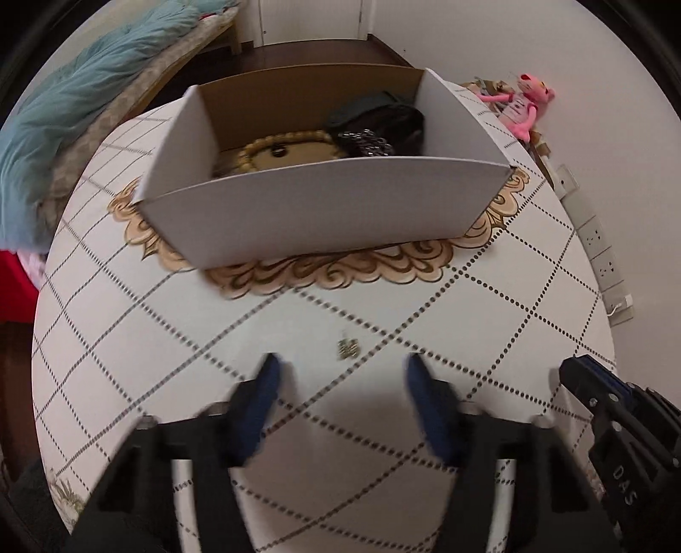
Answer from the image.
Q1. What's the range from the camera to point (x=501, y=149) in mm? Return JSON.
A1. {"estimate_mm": 104}

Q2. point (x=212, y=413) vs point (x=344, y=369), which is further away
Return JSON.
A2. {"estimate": "point (x=344, y=369)"}

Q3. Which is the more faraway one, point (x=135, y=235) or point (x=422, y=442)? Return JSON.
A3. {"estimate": "point (x=135, y=235)"}

